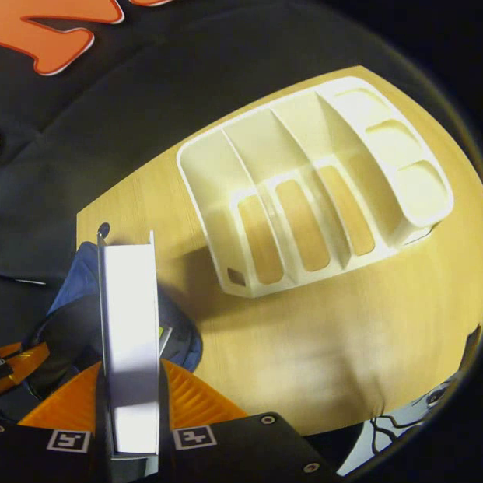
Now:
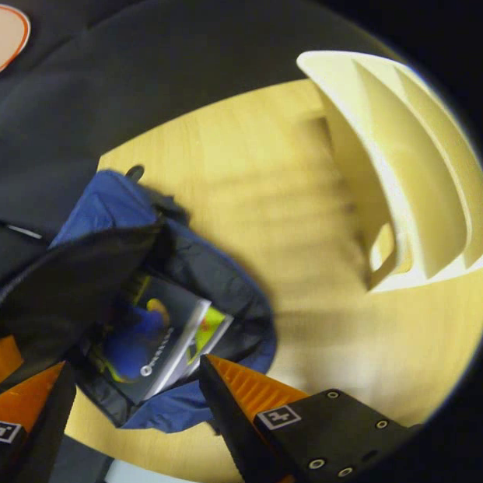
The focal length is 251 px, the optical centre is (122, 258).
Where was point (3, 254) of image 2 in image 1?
[22, 302]
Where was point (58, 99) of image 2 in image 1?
[33, 184]
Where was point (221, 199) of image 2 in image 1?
[163, 245]
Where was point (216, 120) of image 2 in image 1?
[153, 177]
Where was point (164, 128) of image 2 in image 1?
[118, 186]
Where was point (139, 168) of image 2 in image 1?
[106, 224]
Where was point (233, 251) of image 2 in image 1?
[176, 281]
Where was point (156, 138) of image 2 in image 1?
[113, 195]
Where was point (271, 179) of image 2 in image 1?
[193, 226]
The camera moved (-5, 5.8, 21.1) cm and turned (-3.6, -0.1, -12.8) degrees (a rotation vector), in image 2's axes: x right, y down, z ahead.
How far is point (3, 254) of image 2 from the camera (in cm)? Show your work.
In image 1: (22, 302)
Lens distortion: too large to triangulate
Depth by eye ≈ 75.0 cm
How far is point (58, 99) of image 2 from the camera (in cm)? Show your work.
In image 1: (33, 184)
Lens distortion: too large to triangulate
Depth by eye ≈ 42.2 cm
